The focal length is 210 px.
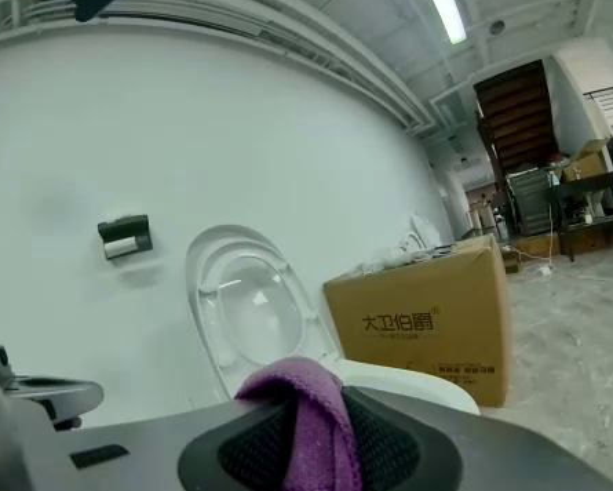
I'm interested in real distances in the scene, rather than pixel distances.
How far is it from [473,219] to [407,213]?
563.5 centimetres

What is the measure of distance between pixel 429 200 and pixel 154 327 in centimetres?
352.8

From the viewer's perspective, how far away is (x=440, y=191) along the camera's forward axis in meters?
3.769

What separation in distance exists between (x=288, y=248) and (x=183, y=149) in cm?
68.7

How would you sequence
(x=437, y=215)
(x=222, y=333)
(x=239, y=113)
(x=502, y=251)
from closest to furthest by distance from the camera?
(x=222, y=333) < (x=239, y=113) < (x=502, y=251) < (x=437, y=215)

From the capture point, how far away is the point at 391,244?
5.810 feet

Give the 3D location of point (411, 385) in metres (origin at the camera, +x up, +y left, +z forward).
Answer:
(-0.330, -0.252, 0.396)

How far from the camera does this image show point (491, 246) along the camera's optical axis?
59.0 cm

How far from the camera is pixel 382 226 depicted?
5.726 ft

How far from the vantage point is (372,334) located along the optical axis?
2.965 ft

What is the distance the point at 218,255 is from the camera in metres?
0.577

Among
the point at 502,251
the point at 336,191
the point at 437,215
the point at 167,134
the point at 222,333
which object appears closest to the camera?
the point at 222,333

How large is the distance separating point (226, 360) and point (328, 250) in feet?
2.964

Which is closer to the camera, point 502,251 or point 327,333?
point 327,333

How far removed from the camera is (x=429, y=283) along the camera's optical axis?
692mm

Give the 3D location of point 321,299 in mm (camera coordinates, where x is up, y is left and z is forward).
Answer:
(-293, -81, 1100)

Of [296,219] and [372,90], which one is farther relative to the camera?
[372,90]

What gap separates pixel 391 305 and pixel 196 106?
1.373 metres

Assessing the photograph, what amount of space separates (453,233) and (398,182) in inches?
94.54

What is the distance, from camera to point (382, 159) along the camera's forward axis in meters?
2.183

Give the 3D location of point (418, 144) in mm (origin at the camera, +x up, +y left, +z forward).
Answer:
(2019, -2082, 3628)

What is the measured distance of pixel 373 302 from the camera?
881mm

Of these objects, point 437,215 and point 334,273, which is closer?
point 334,273
